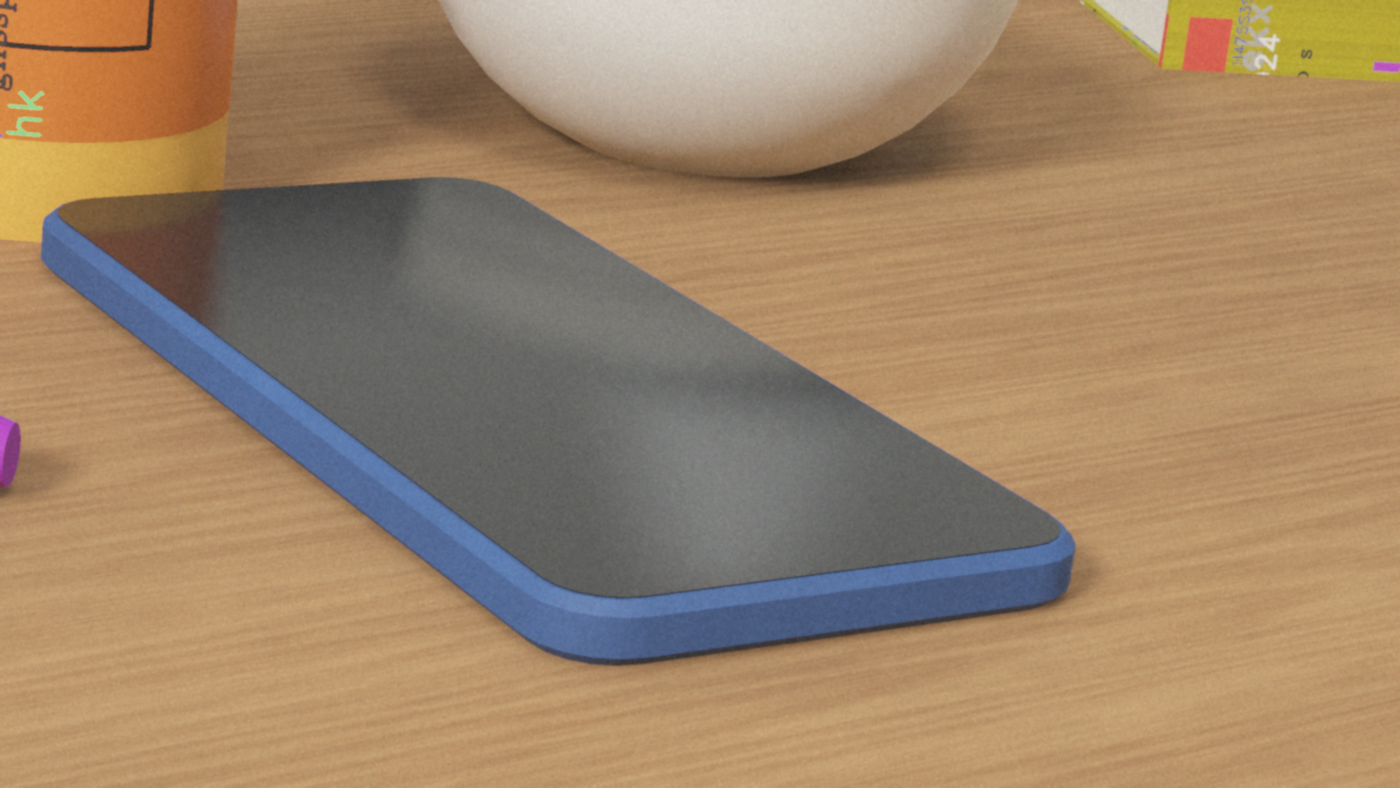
Depth estimate for the phone at (555,420), please. (Unit: centimetres)
49.7cm
Depth reading at the spot at (843,435)? (Unit: centimetres)
50.4cm
Estimate how far from the lens the spot at (1002,43) is. (Unit: centimetres)
75.1cm
So how far away from us is the spot at (712,714) in this picture? (Unit: centimetres)
43.6cm
Find the depth of the spot at (947,39). (Unit: centimetres)
62.2cm
